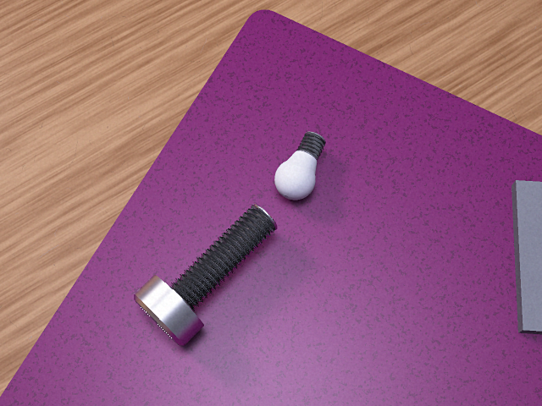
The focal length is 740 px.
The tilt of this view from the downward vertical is 20 deg.
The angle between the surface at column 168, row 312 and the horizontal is 17 deg.
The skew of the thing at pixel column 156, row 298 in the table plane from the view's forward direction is 45 deg.
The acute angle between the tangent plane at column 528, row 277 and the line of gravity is 90 deg.
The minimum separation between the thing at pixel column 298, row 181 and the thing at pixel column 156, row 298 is 1.8 centimetres.
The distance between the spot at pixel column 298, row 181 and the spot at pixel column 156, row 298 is 10.2 centimetres.
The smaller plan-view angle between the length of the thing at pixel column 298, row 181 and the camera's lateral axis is 65 deg.
